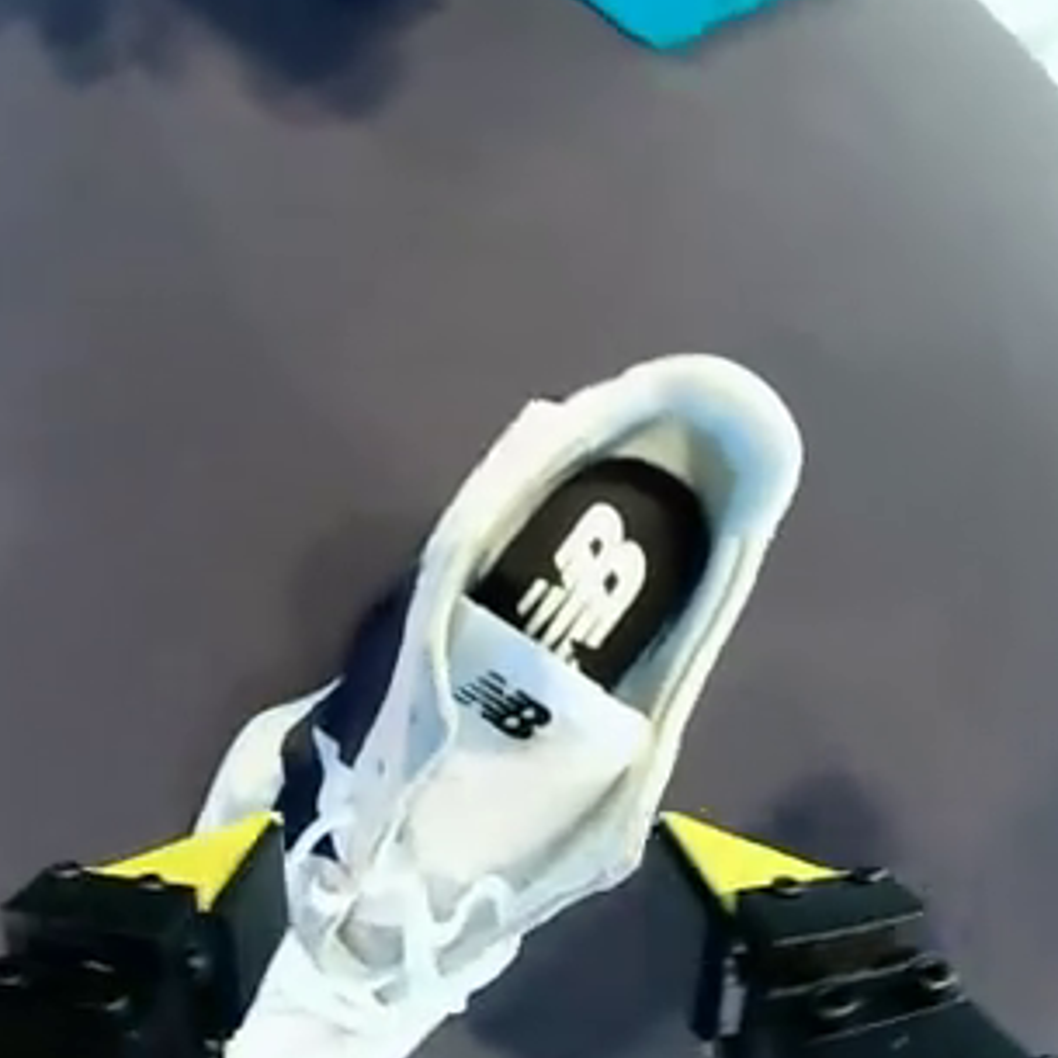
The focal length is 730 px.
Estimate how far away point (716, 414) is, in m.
0.160
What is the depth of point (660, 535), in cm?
18.1
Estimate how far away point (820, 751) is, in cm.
27.1
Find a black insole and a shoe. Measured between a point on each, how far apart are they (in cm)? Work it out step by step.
Black insole: pixel (605, 567), depth ≈ 18.1 cm
Shoe: pixel (466, 785), depth ≈ 16.6 cm
Gap across the image ≈ 6.2 cm
Depth gap = 18.1 - 16.6 = 1.5 cm
Total distance = sqrt(gap across the image^2 + depth gap^2) = sqrt(6.2^2 + 1.5^2) = 6.4 cm
